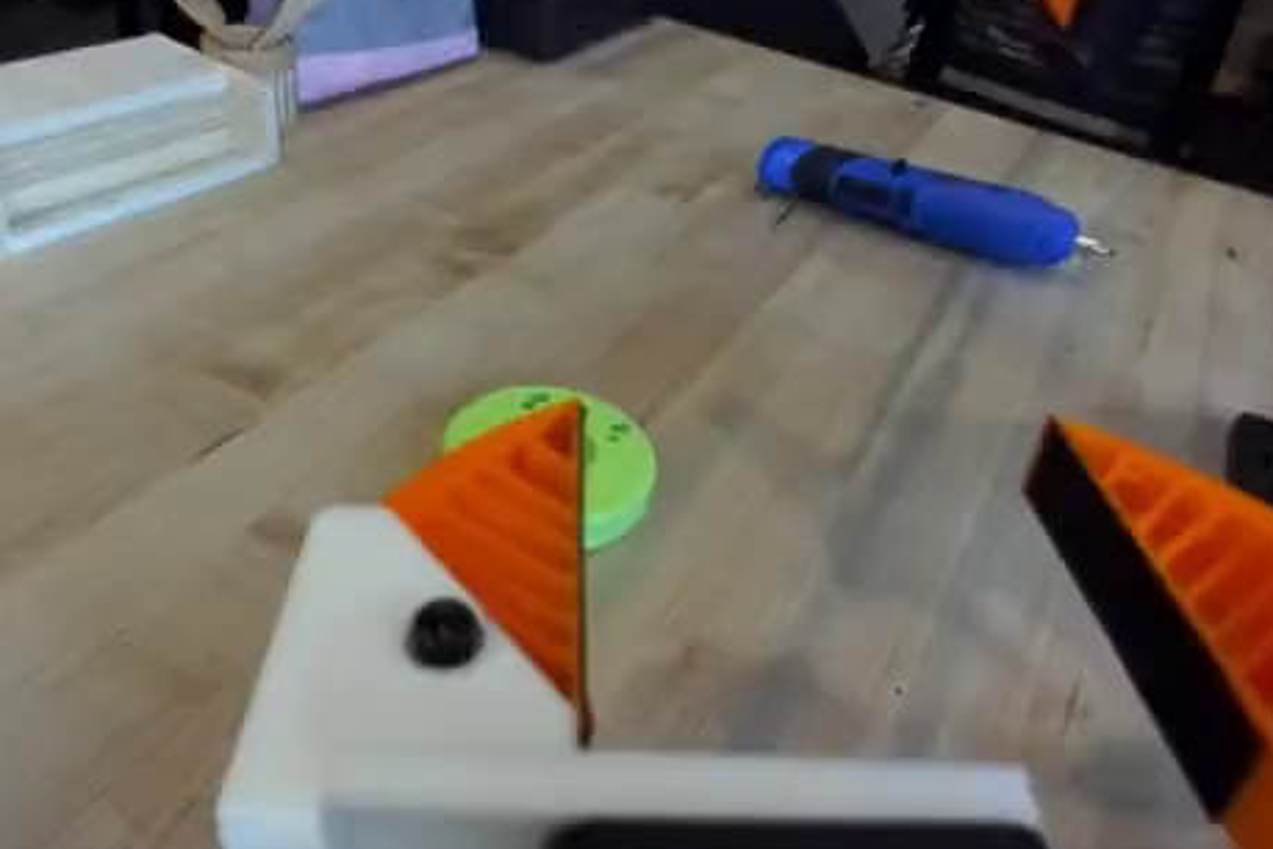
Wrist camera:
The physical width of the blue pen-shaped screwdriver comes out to 4.5 centimeters.
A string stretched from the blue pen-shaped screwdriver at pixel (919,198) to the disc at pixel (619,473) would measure 36.3 centimeters.
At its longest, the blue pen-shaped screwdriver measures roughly 24.0 centimeters.
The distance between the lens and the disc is 41.4 centimeters.
